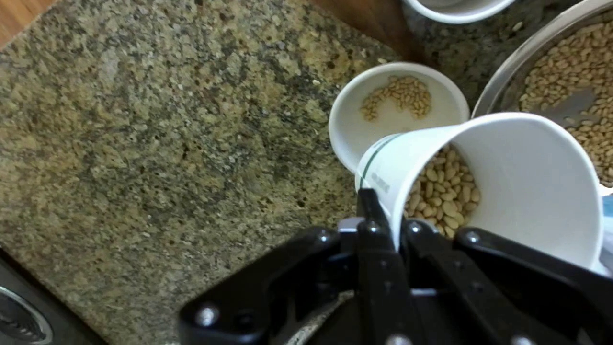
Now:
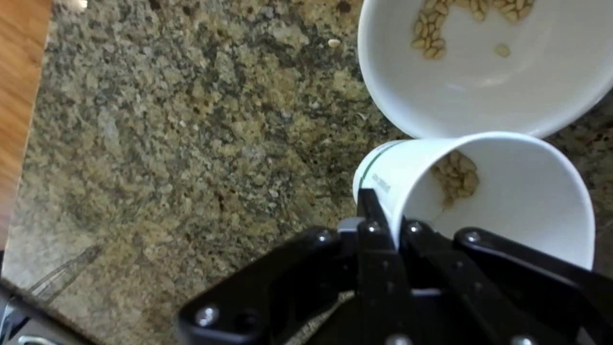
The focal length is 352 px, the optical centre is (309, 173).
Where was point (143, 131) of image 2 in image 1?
[142, 78]
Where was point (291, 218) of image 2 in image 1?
[239, 181]
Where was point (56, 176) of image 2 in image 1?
[30, 80]
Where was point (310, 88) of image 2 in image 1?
[289, 102]
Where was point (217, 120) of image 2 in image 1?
[211, 95]
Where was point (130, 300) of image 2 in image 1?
[53, 206]
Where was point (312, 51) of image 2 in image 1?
[300, 81]
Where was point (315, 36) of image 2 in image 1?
[306, 73]
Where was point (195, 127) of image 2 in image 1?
[190, 93]
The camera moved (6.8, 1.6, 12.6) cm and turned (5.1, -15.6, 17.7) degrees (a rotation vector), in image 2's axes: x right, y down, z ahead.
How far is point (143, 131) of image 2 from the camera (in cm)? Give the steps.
Same point in image 1: (142, 78)
Lens distortion: small
Without the rotation = (142, 78) rotated by (-5.1, 15.6, -17.7) degrees = (235, 153)
Disparity in x = 235 - 143 = 92 px
Pixels from centre = 235 - 309 = -74 px
Depth = (focal length × move right - pixels from centre × move ahead) / disparity = (352 × 6.8 - (-74) × 12.6) / 92 = (2393.6 - (-932.4)) / 92 = 3326 / 92 = 36.2 cm
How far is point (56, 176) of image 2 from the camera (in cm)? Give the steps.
Same point in image 1: (30, 80)
Lens distortion: small
Without the rotation = (30, 80) rotated by (-5.1, 15.6, -17.7) degrees = (154, 185)
Disparity in x = 154 - 56 = 98 px
Pixels from centre = 154 - 309 = -155 px
Depth = (focal length × move right - pixels from centre × move ahead) / disparity = (352 × 6.8 - (-155) × 12.6) / 98 = (2393.6 - (-1953)) / 98 = 4346.6 / 98 = 44.4 cm
